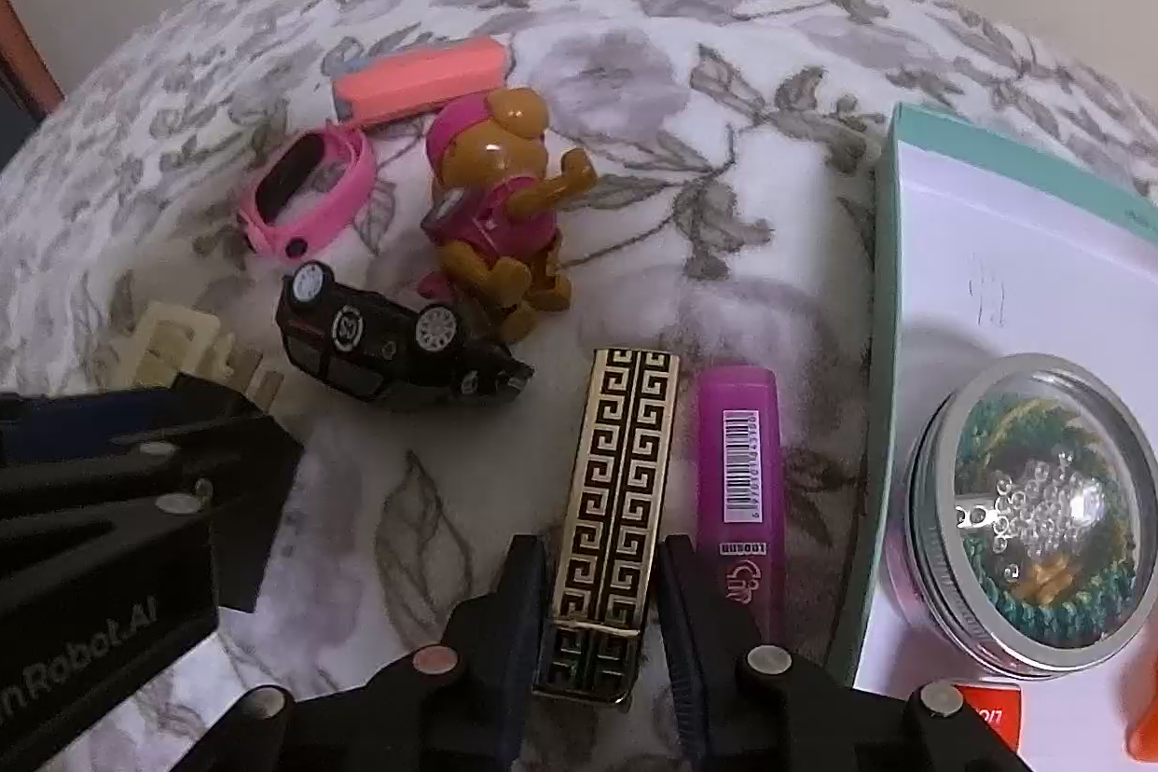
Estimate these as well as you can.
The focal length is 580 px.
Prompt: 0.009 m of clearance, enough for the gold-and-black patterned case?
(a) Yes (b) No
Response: b

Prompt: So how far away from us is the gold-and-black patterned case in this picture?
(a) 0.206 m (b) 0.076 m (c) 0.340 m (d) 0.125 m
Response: d

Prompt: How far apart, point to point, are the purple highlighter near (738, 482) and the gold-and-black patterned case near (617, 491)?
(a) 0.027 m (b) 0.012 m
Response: a

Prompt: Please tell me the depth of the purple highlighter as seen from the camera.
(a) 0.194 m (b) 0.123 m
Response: b

